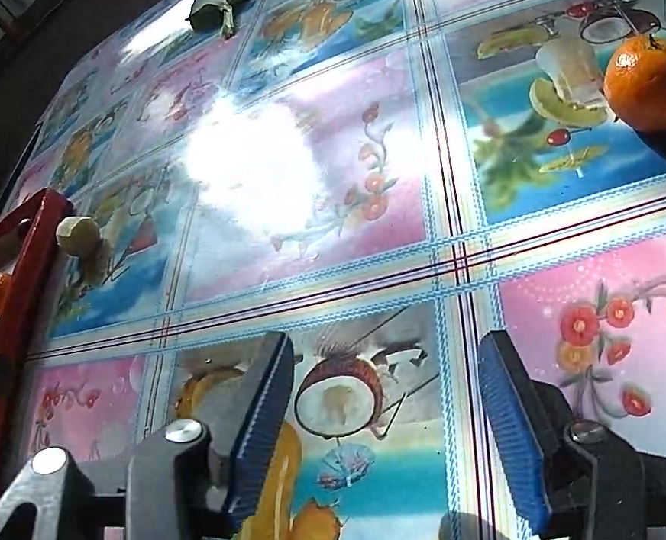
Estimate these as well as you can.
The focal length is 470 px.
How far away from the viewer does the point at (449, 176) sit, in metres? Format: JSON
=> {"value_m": 0.176}
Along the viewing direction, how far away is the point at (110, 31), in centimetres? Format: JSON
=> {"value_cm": 125.5}
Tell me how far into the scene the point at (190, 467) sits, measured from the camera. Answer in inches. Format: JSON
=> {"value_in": 2.7}
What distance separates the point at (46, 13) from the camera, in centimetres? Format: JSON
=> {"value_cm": 126.6}
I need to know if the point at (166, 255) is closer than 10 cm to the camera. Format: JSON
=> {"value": false}
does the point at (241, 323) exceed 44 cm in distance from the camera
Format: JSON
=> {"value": false}
